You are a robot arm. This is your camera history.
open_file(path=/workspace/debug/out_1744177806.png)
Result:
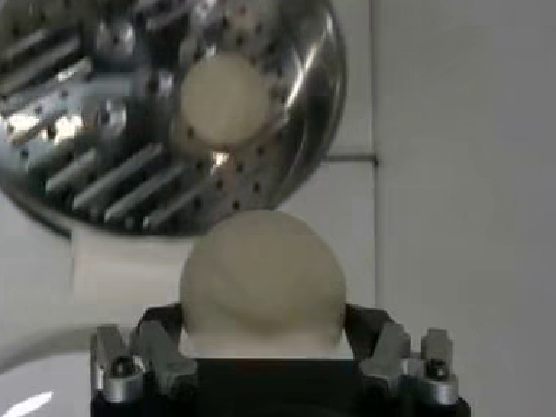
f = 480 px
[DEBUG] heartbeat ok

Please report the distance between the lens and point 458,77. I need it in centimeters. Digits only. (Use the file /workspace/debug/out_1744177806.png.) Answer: 71.6
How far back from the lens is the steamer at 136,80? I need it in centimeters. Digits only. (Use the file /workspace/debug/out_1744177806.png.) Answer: 40.2
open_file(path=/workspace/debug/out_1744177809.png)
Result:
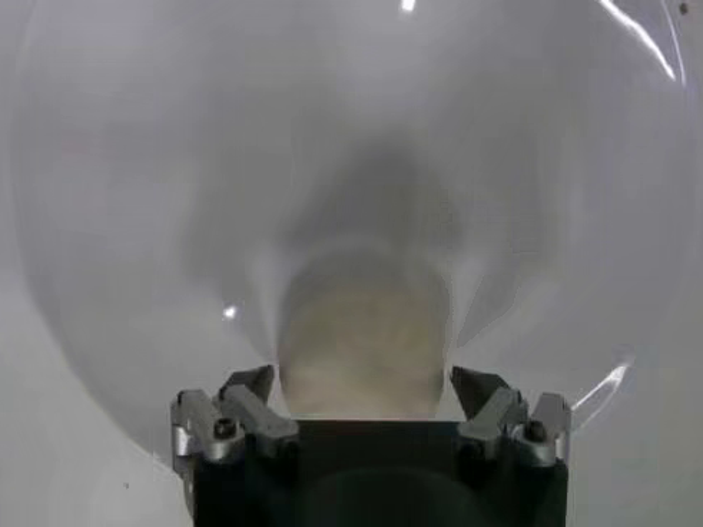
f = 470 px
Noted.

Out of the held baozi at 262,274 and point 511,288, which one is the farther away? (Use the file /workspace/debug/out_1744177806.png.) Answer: point 511,288
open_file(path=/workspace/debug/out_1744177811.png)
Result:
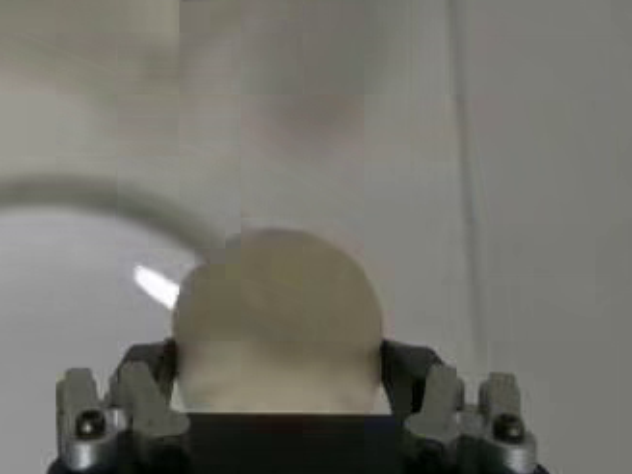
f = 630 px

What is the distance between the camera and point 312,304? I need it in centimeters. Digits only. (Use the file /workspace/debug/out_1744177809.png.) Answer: 23.6
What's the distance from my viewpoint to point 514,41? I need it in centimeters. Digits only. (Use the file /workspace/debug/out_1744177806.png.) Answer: 77.2
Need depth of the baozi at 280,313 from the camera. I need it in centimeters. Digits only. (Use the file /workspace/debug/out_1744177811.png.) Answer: 22.0
